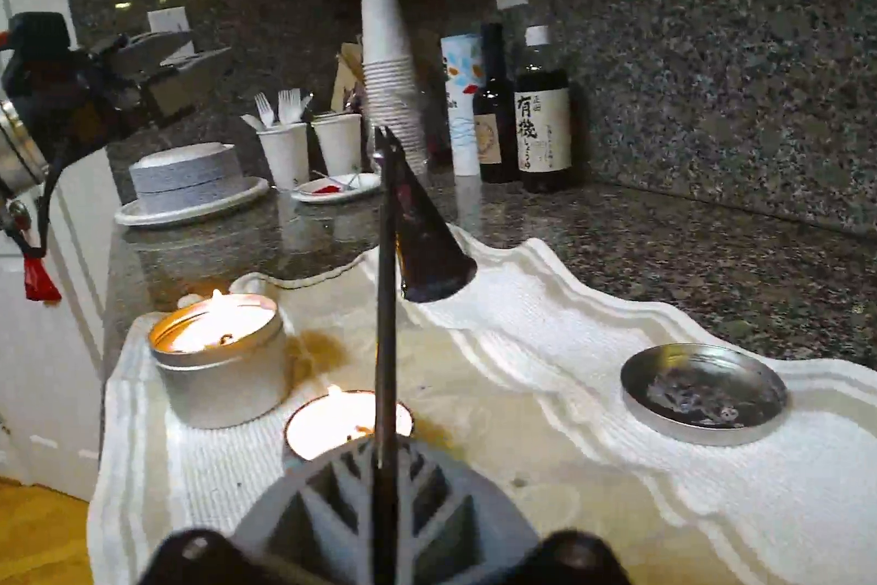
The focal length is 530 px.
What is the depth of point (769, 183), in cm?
49.2
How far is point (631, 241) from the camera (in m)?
0.50
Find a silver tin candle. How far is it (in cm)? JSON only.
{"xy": [218, 365], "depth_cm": 28.9}
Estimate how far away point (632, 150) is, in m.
0.64
